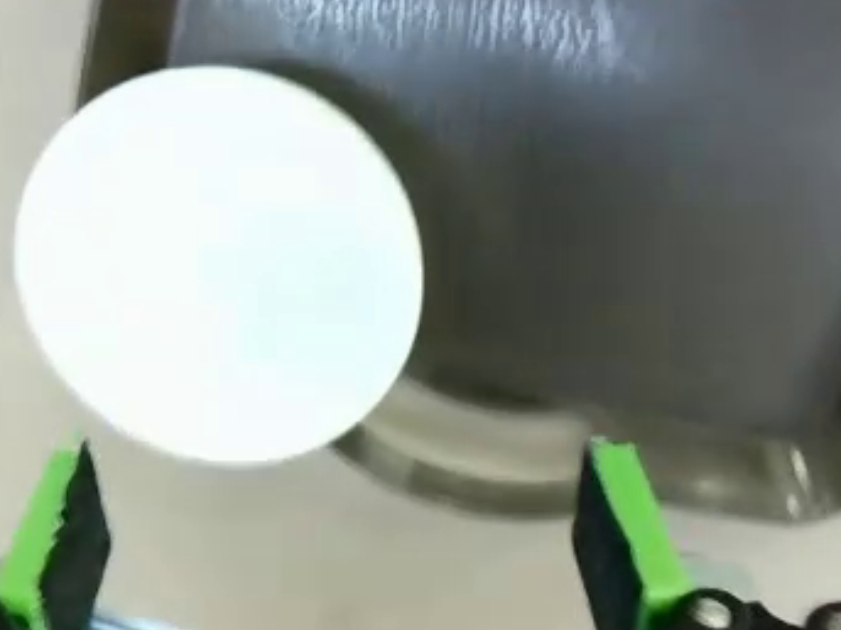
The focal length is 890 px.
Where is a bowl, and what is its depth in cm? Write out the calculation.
Pixel: (216, 263)
Edge pixels: (13, 265), (422, 265)
Apparent span = 422 − 13 = 409 px
True span ≈ 11.3 cm
Depth = focal length × true span ÷ apparent span = 890 × 11.3 ÷ 409 = 24.6 cm
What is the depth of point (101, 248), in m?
0.237
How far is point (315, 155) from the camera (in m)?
0.228
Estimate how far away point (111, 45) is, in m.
0.255
